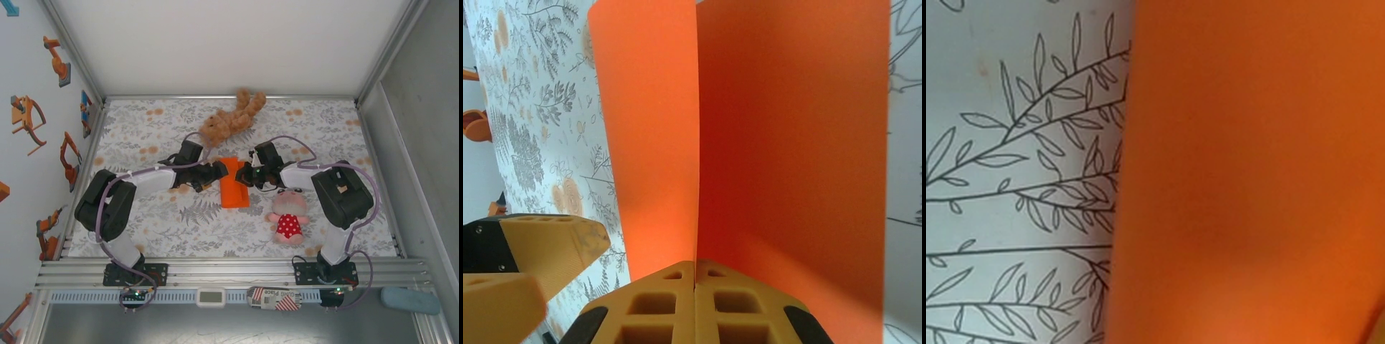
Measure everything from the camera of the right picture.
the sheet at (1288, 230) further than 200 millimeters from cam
no
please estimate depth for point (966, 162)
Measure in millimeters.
That's 109 millimeters.
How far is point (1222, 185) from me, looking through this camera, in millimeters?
I'd estimate 114 millimeters.
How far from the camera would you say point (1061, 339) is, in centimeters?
About 12.6 centimeters from the camera.
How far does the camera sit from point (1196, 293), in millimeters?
I'd say 115 millimeters.
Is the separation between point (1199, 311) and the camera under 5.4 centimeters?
no
